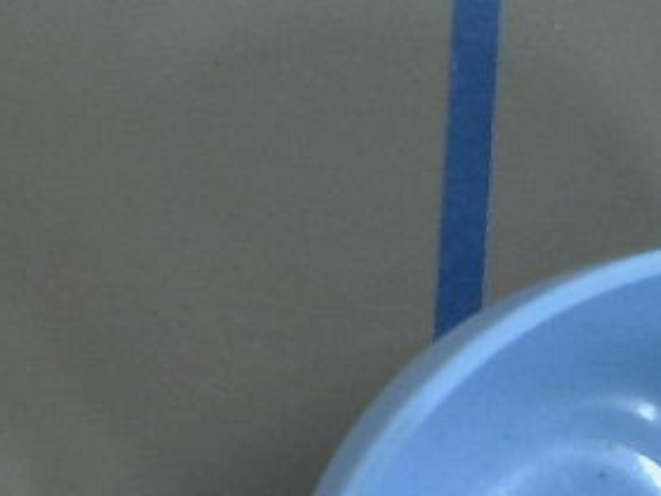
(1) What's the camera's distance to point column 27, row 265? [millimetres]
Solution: Looks like 205 mm.
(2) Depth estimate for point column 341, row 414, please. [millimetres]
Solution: I'd estimate 225 mm.
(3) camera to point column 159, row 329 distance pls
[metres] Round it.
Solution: Point column 159, row 329 sits about 0.21 m away.
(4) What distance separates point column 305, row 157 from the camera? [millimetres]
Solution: Point column 305, row 157 sits about 215 mm away.
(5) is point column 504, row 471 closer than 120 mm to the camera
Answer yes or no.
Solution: no
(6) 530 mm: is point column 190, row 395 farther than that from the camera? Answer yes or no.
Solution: no
